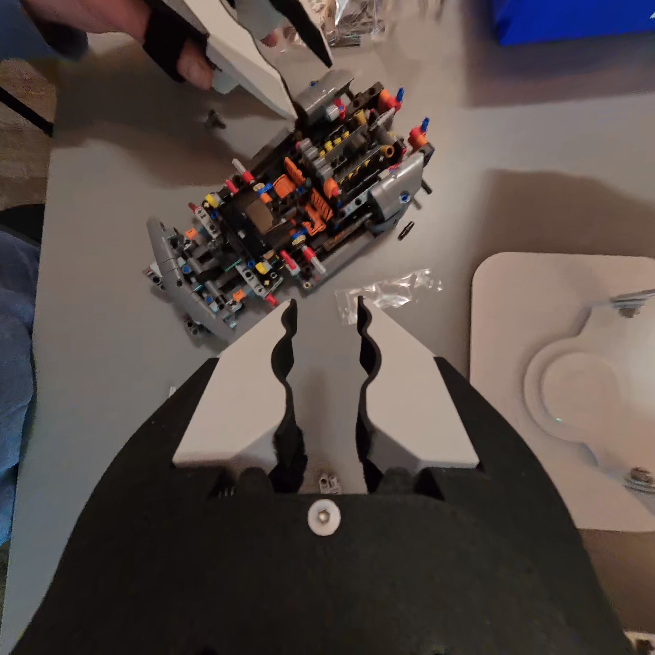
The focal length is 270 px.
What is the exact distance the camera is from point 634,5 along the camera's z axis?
216 mm

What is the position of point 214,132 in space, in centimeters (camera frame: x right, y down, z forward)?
(-10.4, -17.8, 25.1)

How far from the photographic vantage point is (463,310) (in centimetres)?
24.0

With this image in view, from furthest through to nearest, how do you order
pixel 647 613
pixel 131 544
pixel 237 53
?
1. pixel 647 613
2. pixel 237 53
3. pixel 131 544

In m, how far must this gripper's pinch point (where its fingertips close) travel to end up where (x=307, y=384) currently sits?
0.11

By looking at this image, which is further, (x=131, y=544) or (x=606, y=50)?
(x=606, y=50)

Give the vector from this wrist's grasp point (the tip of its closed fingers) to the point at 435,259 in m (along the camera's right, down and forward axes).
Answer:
(0.095, -0.045, 0.089)

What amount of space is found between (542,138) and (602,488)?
0.989 ft

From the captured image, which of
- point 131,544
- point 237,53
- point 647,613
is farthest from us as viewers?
point 647,613

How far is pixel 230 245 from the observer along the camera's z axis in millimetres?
211

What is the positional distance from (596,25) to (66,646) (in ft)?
1.44

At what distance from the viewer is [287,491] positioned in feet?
0.77

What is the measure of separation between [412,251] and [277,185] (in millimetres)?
128

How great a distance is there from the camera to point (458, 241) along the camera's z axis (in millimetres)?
242

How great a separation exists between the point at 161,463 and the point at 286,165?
0.23 meters

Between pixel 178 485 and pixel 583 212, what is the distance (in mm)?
340

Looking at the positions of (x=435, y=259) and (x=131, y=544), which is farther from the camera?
(x=435, y=259)

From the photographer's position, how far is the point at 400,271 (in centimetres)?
24.2

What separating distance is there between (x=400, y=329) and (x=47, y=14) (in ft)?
1.07

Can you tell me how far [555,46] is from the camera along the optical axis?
9.62 inches

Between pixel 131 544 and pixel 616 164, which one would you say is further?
pixel 616 164

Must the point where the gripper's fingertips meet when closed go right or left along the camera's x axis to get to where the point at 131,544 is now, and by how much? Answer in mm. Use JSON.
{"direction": "left", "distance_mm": 35}

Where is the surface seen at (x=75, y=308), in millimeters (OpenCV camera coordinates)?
(-227, -17, 248)

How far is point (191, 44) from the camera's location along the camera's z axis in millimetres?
176

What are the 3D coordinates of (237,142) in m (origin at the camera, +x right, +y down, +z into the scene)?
(-0.082, -0.168, 0.250)

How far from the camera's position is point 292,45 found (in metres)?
0.25

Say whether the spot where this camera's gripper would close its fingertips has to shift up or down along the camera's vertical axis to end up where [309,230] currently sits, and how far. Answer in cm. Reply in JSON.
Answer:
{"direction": "up", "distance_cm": 6.4}
